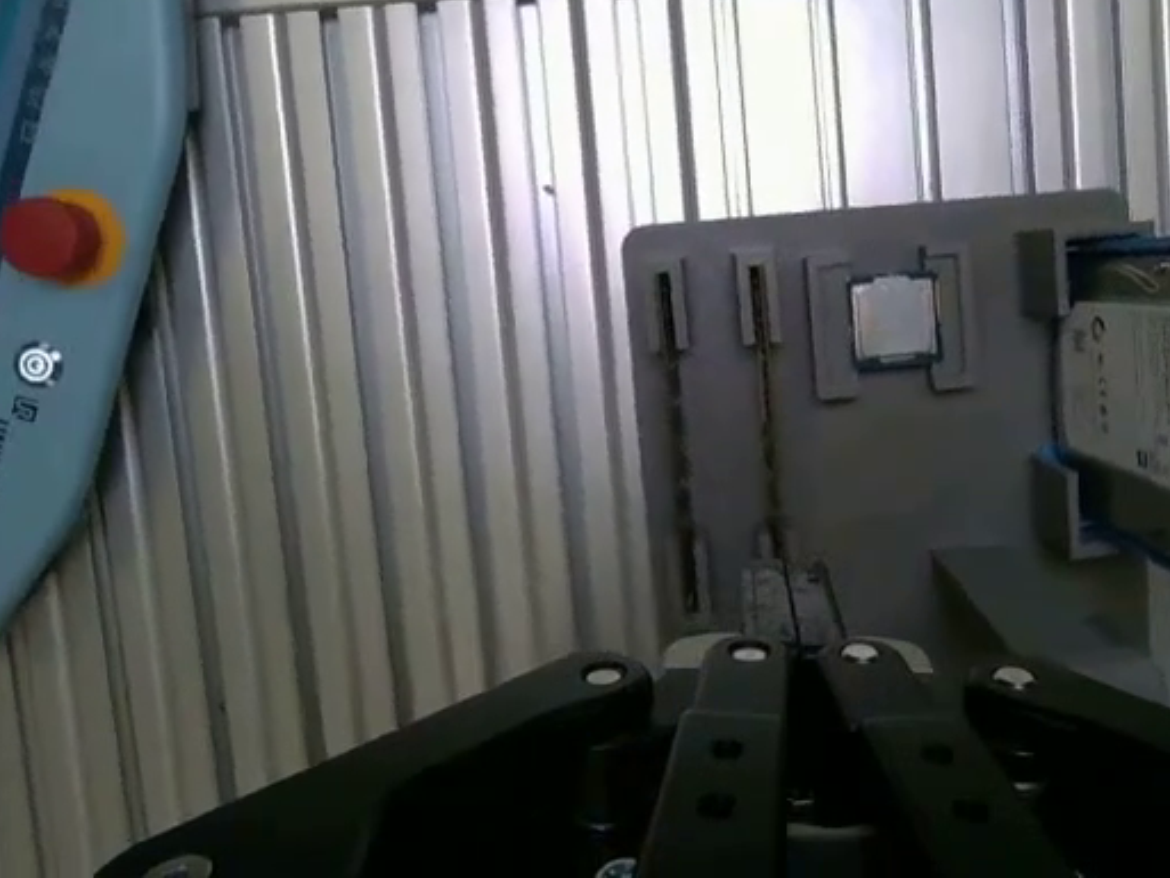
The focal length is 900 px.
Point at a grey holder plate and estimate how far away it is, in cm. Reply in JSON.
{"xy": [886, 491], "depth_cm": 37.1}
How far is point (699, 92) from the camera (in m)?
0.365
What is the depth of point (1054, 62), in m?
0.367
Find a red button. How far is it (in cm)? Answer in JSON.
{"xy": [55, 238], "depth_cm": 31.3}
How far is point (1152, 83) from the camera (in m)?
0.369
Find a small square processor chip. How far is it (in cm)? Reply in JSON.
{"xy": [897, 320], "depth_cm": 35.5}
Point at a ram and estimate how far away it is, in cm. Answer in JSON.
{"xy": [767, 432], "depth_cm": 36.4}
